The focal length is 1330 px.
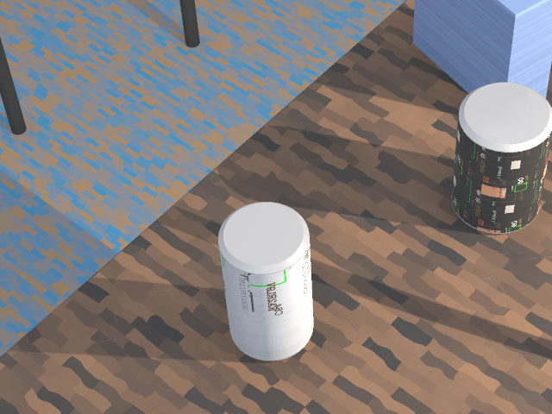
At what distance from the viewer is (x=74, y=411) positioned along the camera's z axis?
1.01m

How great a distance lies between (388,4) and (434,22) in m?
1.45

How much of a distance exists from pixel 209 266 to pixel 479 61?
298 mm

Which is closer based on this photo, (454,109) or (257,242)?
(257,242)

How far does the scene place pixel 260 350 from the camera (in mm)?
1017

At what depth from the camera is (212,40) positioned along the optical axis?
2583mm

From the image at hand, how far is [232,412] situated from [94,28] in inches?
67.84

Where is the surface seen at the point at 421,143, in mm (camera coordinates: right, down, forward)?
(127, -56, 1166)

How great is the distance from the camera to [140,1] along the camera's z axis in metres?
2.66

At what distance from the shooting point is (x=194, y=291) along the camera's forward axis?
42.40 inches

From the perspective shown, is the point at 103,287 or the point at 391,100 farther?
the point at 391,100

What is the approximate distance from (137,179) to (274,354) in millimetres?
1378

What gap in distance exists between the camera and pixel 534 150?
1.02 meters

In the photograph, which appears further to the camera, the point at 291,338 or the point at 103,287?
the point at 103,287

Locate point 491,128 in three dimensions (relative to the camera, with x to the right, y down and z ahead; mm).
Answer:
(166, -60, 1025)

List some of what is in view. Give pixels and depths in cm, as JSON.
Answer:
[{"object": "can", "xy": [501, 157], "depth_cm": 102.1}]

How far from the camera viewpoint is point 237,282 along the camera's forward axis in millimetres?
958

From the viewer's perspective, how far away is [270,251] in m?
0.95
